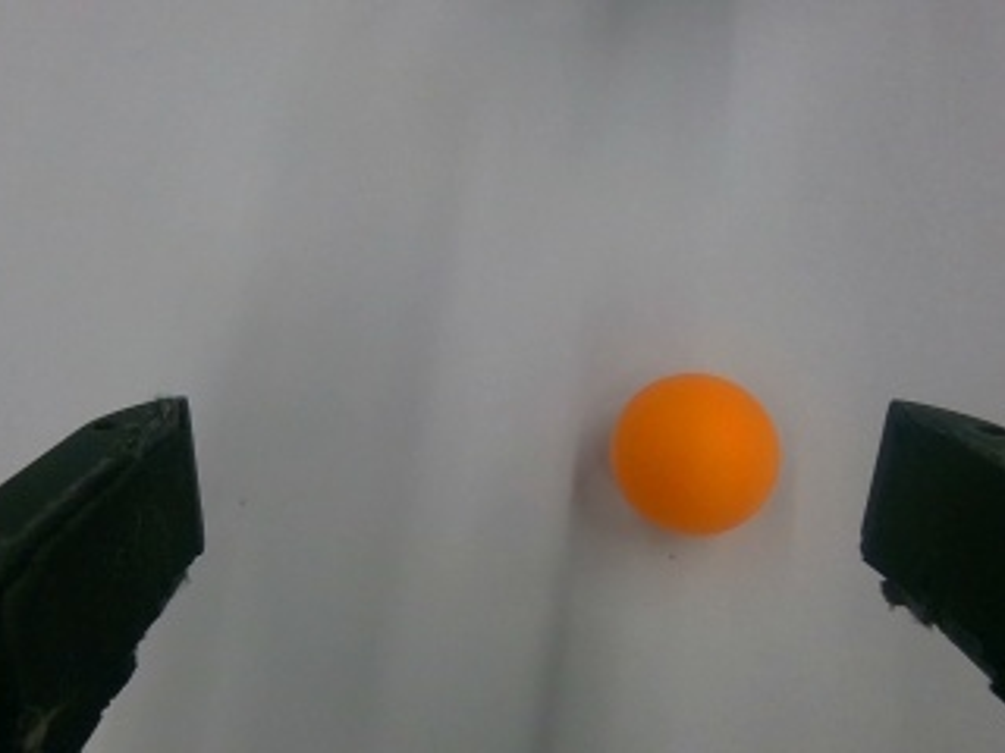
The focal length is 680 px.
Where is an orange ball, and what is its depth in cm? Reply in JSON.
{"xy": [695, 447], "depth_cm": 15.9}
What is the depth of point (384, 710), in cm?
19.2
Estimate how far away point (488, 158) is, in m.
0.233
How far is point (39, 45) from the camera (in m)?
0.286
